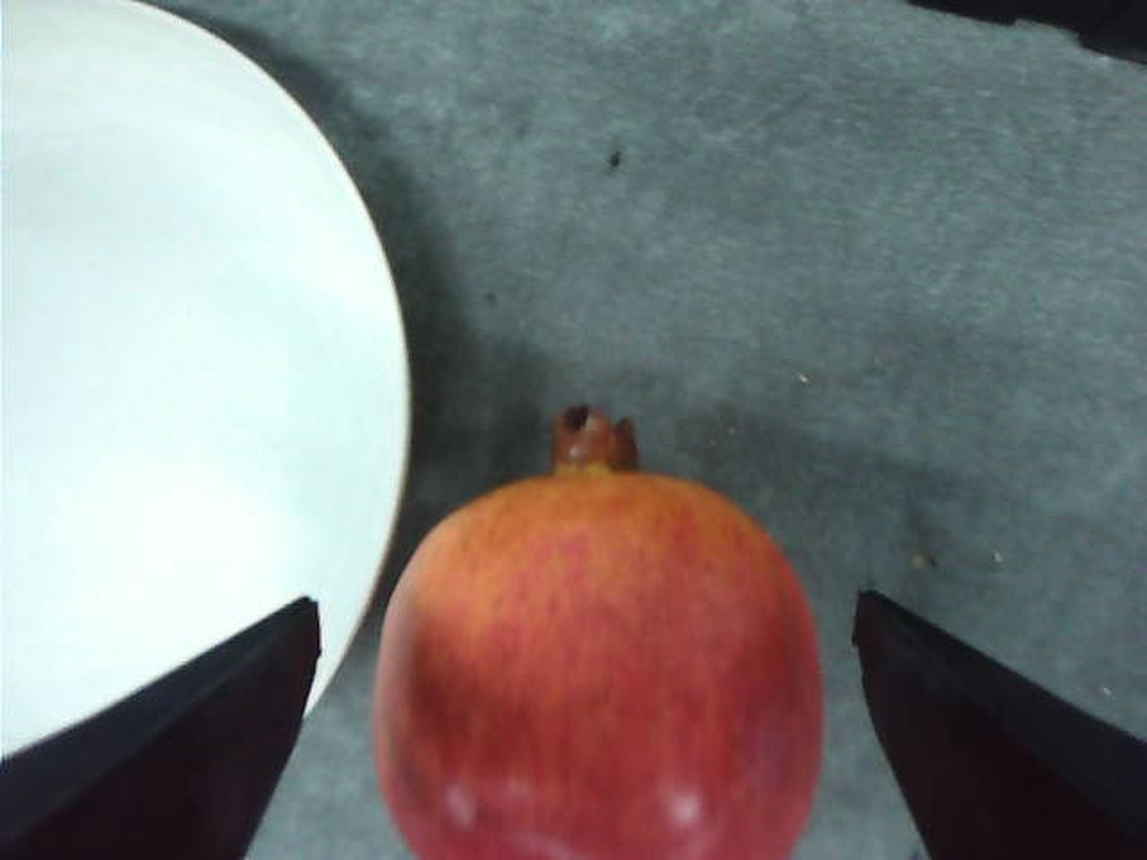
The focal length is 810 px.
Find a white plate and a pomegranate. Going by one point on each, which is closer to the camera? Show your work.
White plate: at (208, 395), depth ≈ 19.4 cm
Pomegranate: at (599, 679), depth ≈ 10.8 cm
Depths: 10.8 < 19.4
Closer to the camera: pomegranate
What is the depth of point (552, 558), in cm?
11.7
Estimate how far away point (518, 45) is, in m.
0.20
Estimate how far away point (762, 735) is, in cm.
11.2
